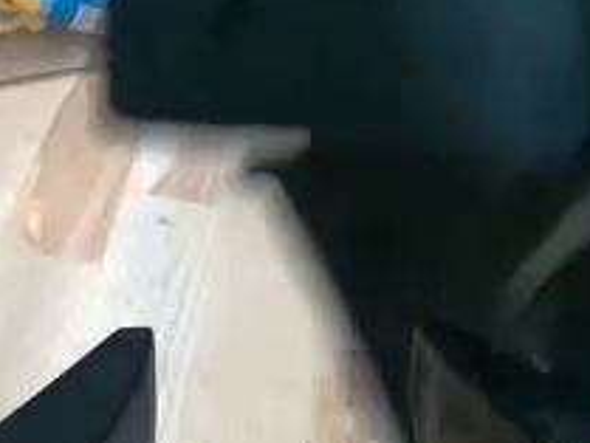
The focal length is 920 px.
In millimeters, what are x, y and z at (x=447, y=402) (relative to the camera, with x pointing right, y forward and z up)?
(17, 103, -20)

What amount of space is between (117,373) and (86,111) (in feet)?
1.20

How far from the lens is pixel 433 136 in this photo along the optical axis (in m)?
0.11

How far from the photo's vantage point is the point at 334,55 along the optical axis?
108mm

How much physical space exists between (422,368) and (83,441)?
5.0 cm

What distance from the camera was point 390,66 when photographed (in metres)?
0.11

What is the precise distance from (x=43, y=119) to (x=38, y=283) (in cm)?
10.8

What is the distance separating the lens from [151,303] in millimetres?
357

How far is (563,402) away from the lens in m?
0.09

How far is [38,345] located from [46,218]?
0.07 m

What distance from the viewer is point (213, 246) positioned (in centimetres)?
38.7

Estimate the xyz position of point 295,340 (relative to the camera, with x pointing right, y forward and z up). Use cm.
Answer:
(-0.1, 35.8, -4.6)

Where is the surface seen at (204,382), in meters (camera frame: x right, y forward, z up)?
(-0.034, 0.335, -0.059)

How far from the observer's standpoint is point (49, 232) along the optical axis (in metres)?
0.37

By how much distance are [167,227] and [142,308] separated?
0.161 ft

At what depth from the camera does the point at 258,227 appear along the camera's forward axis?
1.318 feet

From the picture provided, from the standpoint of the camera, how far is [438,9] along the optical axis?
0.351 feet
